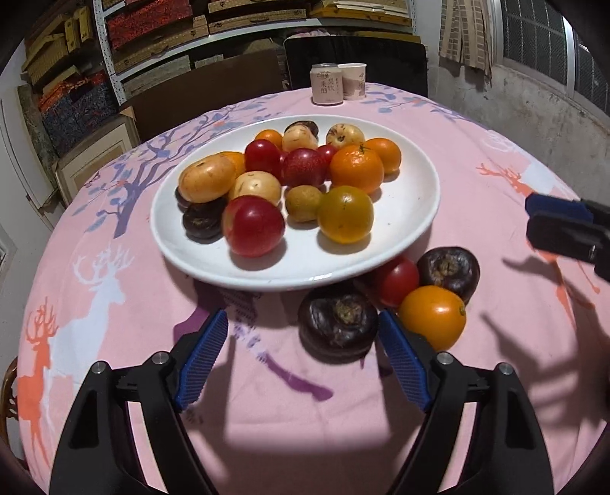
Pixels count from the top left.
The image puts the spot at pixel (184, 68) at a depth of 84.3 centimeters.
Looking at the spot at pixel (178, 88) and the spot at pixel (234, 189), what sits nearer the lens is the spot at pixel (234, 189).
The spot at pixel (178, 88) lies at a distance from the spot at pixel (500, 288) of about 139.5 centimeters.
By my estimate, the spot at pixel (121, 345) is 12.8 centimeters from the camera.
